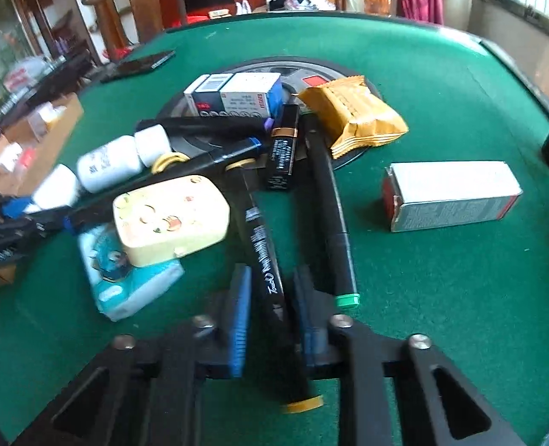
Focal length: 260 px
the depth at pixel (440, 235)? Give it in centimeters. 13.7 centimeters
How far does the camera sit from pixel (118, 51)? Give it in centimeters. 188.6 centimeters
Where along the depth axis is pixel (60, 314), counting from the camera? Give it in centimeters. 13.5 centimeters
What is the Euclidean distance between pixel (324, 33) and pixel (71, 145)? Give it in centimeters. 43.5 centimeters
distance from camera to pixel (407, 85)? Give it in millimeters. 236 millimeters
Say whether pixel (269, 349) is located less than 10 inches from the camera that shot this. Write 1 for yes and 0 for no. 1
